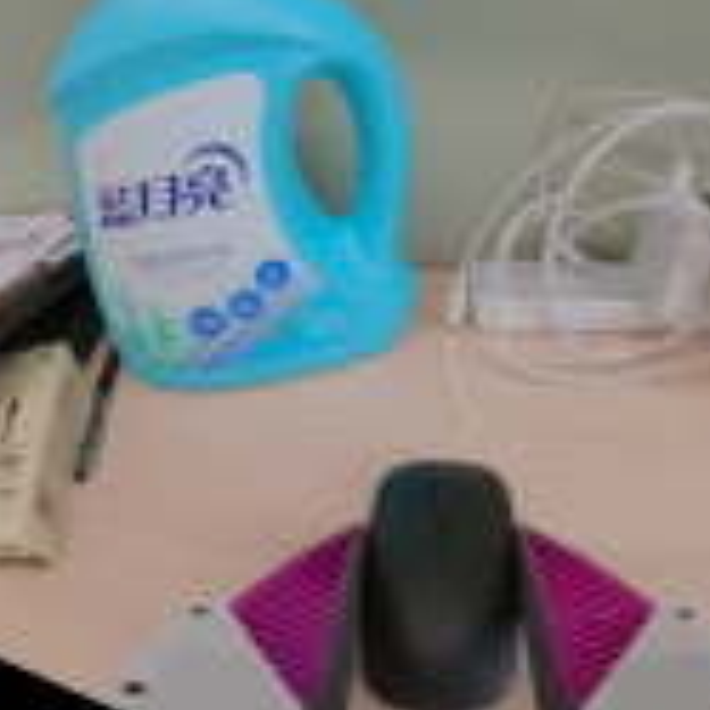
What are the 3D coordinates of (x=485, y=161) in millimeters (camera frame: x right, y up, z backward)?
(79, 122, -289)

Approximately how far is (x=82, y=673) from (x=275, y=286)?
0.208m

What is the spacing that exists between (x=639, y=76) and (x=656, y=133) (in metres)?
0.039

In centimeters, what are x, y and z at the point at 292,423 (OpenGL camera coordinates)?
(-3.3, -3.5, -25.7)

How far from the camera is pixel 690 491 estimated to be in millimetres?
194

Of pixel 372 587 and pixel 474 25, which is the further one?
pixel 474 25

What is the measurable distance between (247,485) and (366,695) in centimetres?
11.3

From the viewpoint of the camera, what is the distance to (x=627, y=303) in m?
0.263

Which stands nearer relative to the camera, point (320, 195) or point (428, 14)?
point (428, 14)

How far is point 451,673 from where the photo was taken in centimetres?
11.8

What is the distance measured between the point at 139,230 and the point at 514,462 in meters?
0.206

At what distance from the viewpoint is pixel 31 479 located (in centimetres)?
20.2

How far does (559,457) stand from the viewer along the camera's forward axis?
0.727 ft

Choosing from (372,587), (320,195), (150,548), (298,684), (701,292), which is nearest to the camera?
(298,684)

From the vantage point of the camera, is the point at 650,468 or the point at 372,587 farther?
the point at 650,468

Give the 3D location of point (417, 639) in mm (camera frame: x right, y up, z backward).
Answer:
(14, -79, -121)

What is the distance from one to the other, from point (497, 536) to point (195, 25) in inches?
8.46

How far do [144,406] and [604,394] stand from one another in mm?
263

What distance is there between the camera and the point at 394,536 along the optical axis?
0.147 metres

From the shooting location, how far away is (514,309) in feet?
0.909

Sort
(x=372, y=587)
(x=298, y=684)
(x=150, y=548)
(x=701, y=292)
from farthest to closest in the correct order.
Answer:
(x=701, y=292) → (x=150, y=548) → (x=372, y=587) → (x=298, y=684)

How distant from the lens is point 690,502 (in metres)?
0.189

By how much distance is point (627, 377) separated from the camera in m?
0.253
